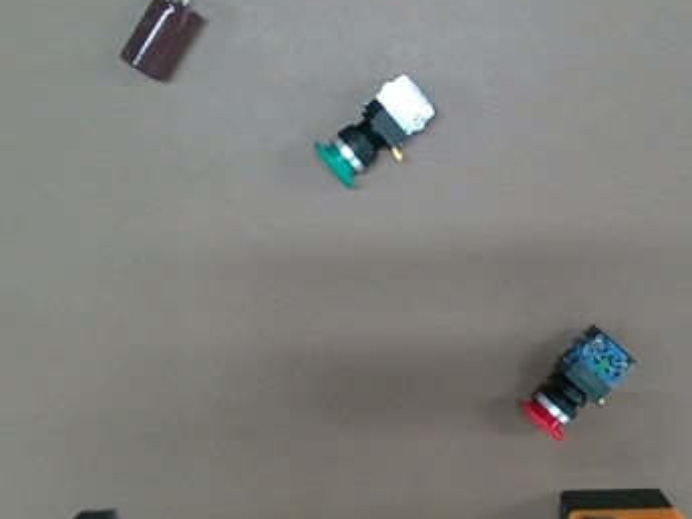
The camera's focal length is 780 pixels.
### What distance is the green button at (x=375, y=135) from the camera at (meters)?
about 0.504 meters

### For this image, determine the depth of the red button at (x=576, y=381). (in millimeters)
about 519 millimeters

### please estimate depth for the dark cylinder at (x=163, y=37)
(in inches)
about 19.8 inches

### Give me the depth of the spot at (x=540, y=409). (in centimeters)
about 52.8 centimeters

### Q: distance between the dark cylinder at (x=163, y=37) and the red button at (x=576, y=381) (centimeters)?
about 35.2 centimeters

